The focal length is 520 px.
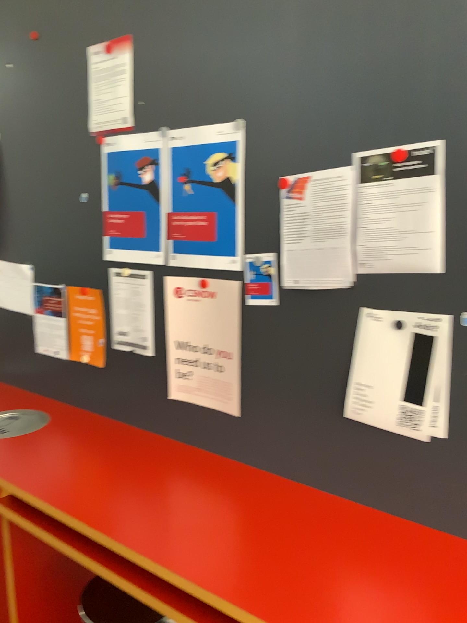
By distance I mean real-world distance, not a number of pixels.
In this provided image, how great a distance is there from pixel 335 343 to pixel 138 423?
0.83 metres

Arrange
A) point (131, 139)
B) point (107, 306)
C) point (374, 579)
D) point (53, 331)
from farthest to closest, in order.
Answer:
point (53, 331) → point (107, 306) → point (131, 139) → point (374, 579)

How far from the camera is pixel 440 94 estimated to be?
115cm

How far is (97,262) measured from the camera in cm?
188

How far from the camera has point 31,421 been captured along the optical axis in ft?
6.37

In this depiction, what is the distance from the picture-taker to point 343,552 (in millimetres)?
1182

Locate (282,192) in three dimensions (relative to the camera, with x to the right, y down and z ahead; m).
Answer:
(0.13, -0.30, 1.40)

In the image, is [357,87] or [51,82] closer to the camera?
[357,87]

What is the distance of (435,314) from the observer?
47.8 inches

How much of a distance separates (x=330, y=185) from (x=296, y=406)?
613 mm

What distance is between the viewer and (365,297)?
4.30 ft

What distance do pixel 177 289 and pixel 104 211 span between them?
412 mm

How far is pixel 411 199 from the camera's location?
122cm

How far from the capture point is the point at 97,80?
1.76m

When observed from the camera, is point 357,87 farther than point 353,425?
No

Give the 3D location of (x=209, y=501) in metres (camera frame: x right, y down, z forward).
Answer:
(-0.06, 0.53, 1.40)

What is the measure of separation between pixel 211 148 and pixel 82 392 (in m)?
1.08

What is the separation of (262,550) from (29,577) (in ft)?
3.35

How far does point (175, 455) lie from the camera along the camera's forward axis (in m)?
1.67

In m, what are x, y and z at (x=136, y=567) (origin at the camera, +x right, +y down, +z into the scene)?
(-0.23, 0.63, 1.24)

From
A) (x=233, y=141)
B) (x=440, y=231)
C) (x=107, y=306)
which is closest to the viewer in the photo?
(x=440, y=231)

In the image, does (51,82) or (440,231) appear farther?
(51,82)

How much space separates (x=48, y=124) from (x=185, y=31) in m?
0.69
